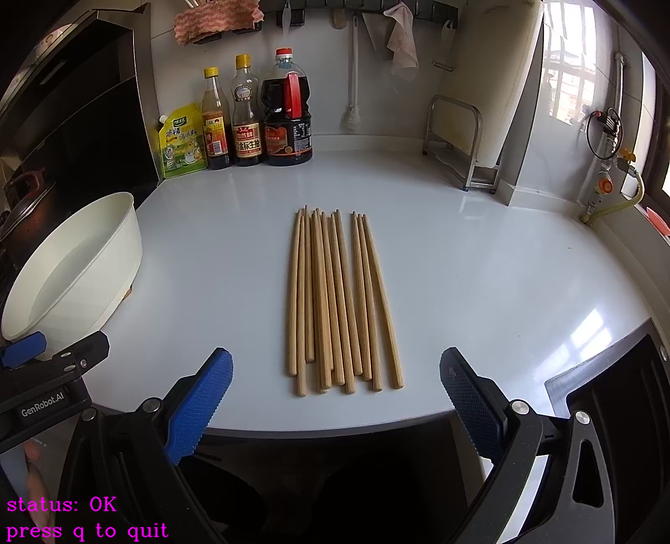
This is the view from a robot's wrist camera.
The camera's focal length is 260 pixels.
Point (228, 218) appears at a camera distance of 35.0 centimetres.
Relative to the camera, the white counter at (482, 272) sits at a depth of 27.3 centimetres.
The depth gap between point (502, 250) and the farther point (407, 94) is 16.5 centimetres.
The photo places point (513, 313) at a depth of 23.0 centimetres.
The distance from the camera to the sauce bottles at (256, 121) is 43.7 centimetres.
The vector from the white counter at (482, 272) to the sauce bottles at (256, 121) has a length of 49.8 centimetres.
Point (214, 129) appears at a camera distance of 43.0 centimetres.
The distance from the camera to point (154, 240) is 32.0 centimetres.
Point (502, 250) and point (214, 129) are 58.1 centimetres apart.
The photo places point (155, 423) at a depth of 5.6 centimetres.
